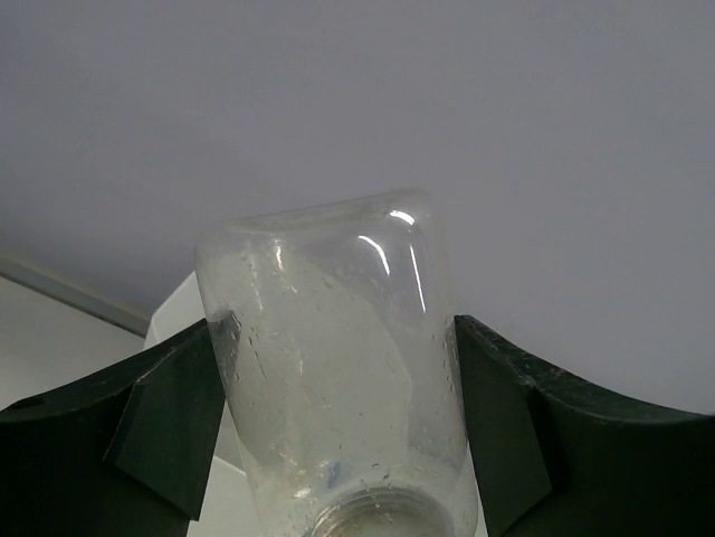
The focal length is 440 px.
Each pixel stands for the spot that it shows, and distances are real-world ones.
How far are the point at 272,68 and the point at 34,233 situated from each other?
0.370m

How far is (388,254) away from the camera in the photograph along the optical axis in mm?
147

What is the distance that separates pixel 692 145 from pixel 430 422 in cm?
46.4

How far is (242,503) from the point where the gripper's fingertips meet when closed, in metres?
0.191

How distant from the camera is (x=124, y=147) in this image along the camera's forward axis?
1.518ft

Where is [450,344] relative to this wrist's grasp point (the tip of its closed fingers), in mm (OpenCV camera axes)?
(38, 8, 4)

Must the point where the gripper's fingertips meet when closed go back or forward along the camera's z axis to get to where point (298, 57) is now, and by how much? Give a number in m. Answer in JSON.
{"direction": "forward", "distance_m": 0.255}

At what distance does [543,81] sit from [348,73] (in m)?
0.184

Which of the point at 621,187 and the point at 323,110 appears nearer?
the point at 323,110

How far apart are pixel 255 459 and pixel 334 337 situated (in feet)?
0.174

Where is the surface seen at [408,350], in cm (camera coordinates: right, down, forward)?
(1.6, 2.6, 14.8)

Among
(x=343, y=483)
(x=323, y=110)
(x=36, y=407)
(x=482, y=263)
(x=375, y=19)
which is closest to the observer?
(x=36, y=407)

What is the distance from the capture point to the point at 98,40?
40.0 centimetres

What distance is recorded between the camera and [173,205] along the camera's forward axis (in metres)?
0.503

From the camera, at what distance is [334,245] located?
0.478 ft

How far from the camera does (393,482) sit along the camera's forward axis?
0.145 metres

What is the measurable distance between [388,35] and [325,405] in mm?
358

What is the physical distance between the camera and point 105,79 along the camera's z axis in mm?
421

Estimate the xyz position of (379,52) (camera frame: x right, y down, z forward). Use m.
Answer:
(0.017, -0.204, 0.399)

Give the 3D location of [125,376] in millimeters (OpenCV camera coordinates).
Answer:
(-49, 21, 90)

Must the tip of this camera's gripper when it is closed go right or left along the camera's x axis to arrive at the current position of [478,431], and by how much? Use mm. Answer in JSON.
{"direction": "right", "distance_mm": 38}

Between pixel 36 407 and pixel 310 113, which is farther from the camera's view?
pixel 310 113

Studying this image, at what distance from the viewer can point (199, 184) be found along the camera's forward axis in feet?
1.596

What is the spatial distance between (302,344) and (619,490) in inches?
4.02

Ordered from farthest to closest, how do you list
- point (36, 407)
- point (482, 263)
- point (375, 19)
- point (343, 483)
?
point (482, 263) → point (375, 19) → point (343, 483) → point (36, 407)

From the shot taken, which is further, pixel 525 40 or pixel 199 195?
pixel 199 195

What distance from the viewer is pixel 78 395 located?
7.9 cm
